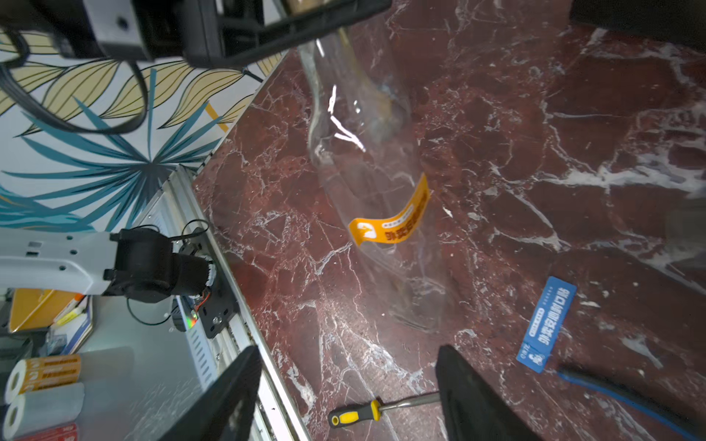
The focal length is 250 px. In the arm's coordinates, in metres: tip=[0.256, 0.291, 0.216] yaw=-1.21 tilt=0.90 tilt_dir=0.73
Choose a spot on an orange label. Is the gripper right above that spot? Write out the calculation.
Orange label: at (391, 230)
Going straight down, the gripper lands at: (425, 333)
Offset right in the picture ≈ 0.006 m (measured parallel to the ground, though from here the point appears left of the landing spot)
Offset up in the picture ≈ 0.064 m
Picture right, in the arm's axes = (cos(yaw), sin(yaw)) = (cos(-1.21), sin(-1.21)) = (0.353, -0.936)
Picture up, in the arm's axes = (-sin(yaw), cos(yaw)) = (0.936, 0.353)
Move = offset right × picture right + offset up × picture up = 0.006 × (0.353, -0.936) + 0.064 × (0.936, 0.353) = (0.062, 0.017) m
Target = tip + move = (0.256, 0.291) + (0.062, 0.017) = (0.318, 0.308) m
Distance to move = √(0.062² + 0.017²) = 0.064 m
Lined up (within 0.02 m)? 0.064 ≥ 0.02, so no
